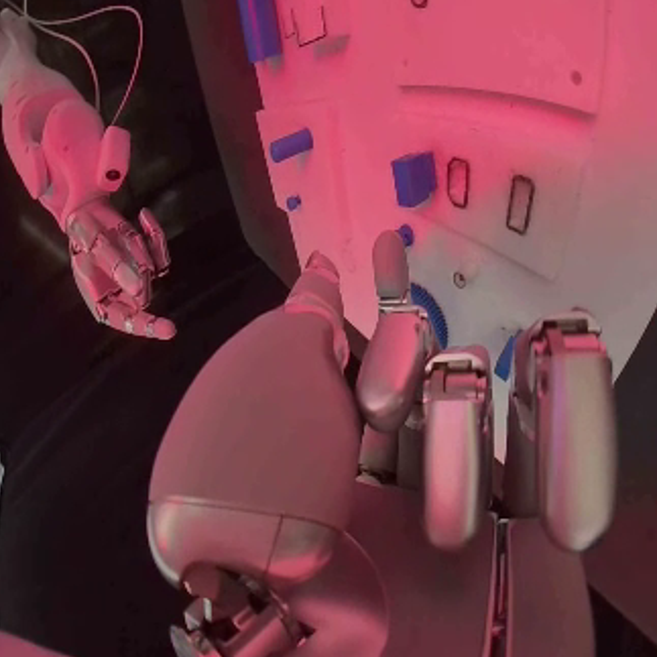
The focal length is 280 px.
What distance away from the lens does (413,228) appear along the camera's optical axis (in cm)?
18.6

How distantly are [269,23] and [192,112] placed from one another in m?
0.802

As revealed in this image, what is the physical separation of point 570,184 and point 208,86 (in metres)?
0.542

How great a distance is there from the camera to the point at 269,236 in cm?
45.1

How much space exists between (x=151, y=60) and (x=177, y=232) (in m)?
0.533

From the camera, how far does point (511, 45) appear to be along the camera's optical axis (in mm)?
75

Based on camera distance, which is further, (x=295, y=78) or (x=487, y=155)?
(x=295, y=78)

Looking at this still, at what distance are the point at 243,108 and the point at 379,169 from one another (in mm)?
262

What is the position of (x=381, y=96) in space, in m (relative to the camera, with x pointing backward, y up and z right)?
(-0.153, 0.121, 0.032)

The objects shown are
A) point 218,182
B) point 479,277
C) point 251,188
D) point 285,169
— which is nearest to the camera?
point 479,277

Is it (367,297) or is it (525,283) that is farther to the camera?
(367,297)

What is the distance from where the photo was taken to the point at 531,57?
7.1cm

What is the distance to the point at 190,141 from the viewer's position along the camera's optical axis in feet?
2.675

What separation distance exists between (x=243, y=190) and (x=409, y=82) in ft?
1.339

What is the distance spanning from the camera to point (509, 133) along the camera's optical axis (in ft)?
0.319

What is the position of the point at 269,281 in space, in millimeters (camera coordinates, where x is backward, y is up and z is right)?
(-1060, 145, -230)

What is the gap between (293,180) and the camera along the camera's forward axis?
271 mm

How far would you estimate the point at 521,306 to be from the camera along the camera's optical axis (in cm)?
13.6

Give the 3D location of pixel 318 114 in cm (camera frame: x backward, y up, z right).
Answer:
(-19.9, 13.8, -1.0)

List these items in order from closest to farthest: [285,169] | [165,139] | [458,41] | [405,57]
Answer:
[458,41], [405,57], [285,169], [165,139]

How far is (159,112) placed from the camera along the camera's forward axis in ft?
2.397

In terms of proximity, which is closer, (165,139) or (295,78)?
(295,78)

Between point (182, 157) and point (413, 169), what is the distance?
1.005 m
